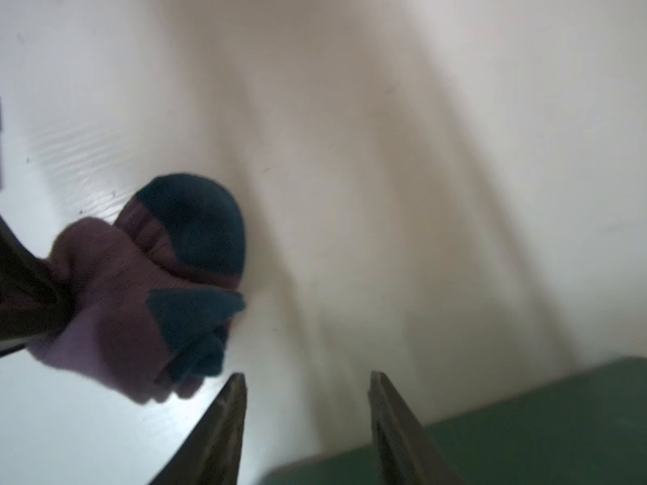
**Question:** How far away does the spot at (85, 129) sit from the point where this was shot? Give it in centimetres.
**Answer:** ~14.8 cm

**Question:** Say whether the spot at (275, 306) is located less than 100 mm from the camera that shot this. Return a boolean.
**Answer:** false

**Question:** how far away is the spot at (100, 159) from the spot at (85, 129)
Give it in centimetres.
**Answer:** ~1.8 cm

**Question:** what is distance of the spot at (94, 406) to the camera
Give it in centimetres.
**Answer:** ~14.4 cm

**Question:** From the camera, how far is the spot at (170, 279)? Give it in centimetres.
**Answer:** ~12.3 cm

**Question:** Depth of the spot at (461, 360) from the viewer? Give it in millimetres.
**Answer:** ~184 mm

